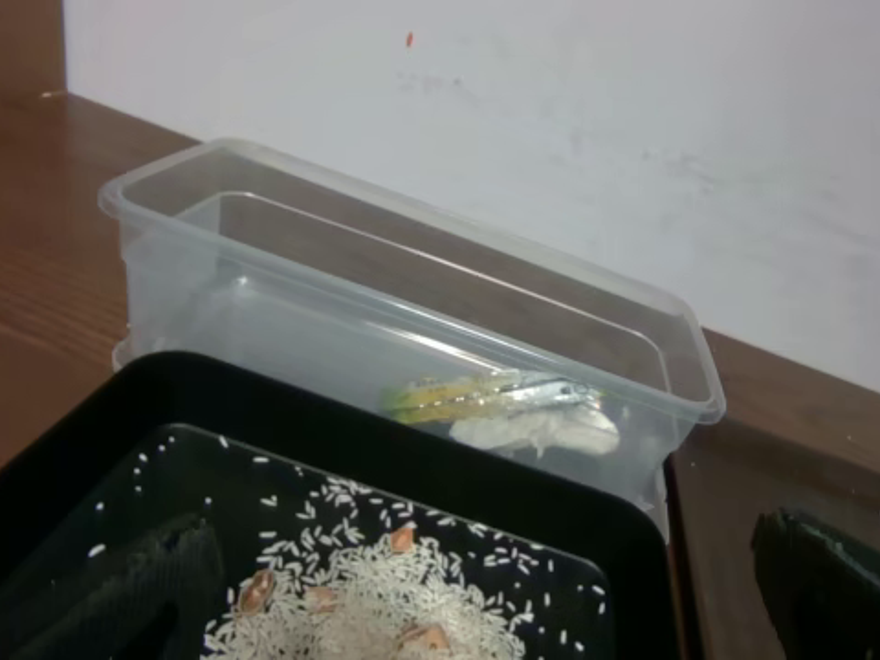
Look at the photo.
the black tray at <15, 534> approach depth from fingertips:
0.09m.
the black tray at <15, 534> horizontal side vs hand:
Left.
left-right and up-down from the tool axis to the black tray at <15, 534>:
0.17m left / 0.09m down.
